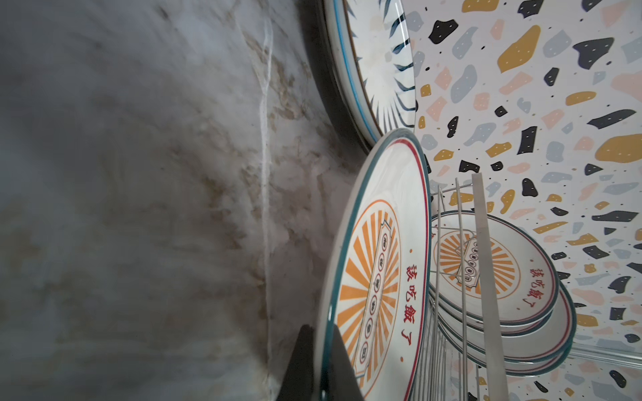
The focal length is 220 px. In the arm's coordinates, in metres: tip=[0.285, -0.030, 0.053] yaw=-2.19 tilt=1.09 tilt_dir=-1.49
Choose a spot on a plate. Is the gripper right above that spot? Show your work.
Plate: pixel (373, 294)
Spot straight below the gripper: (244, 322)
Error right in the picture: about 0.072 m
Error up in the picture: about 0.006 m
Picture right, in the arm's axes = (cos(yaw), sin(yaw)) = (cos(-2.19), sin(-2.19)) = (-0.580, -0.814)
Picture up, in the arm's axes = (-sin(yaw), cos(yaw)) = (0.814, -0.580)
Move = error right * picture right + error up * picture up = 0.072 * (-0.580, -0.814) + 0.006 * (0.814, -0.580) = (-0.037, -0.062) m
New position = tip + move = (0.285, -0.030) + (-0.037, -0.062) = (0.248, -0.092) m
Distance to move = sqrt((-0.037)^2 + (-0.062)^2) = 0.072 m
Lined up (within 0.02 m)? 0.072 >= 0.02, so no
